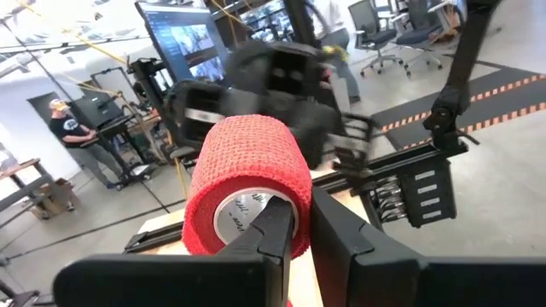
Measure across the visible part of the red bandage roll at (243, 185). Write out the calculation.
Actual size ≈ 4.4 cm
Edges: (192, 183), (311, 188)
Apparent size = sqrt((311 - 192)^2 + (188 - 183)^2) = 119 px
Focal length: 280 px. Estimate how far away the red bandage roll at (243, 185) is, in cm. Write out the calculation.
Depth = focal length * actual size / apparent size = 280 * 4.4 / 119 = 10.4 cm
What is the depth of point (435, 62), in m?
3.879
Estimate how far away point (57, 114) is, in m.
3.479
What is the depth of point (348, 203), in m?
0.688
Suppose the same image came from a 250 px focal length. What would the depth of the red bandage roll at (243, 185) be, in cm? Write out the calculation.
Depth = focal length * actual size / apparent size = 250 * 4.4 / 119 = 9.2 cm
